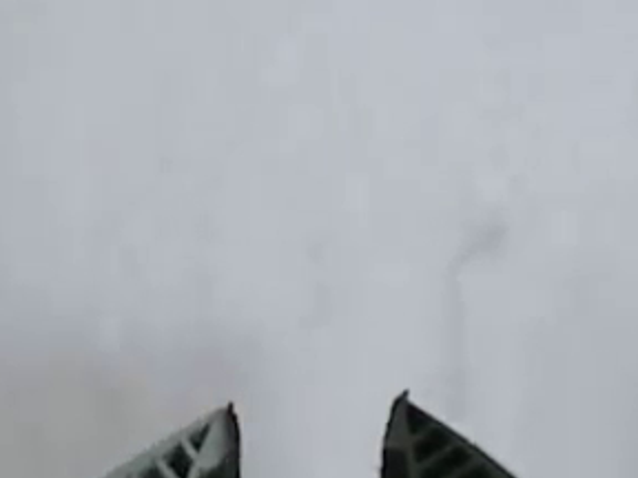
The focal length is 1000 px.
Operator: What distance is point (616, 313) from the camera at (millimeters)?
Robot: The camera is 180 millimeters from point (616, 313).
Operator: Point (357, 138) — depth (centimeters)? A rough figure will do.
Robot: Point (357, 138) sits about 20 centimeters away.
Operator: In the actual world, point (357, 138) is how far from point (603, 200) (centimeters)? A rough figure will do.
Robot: Estimated: 5 centimeters.
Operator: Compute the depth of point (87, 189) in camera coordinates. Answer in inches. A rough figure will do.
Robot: The depth is 8 inches.
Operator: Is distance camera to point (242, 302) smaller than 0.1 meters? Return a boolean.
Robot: false
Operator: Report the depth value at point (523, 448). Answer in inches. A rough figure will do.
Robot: Somewhere near 7 inches.
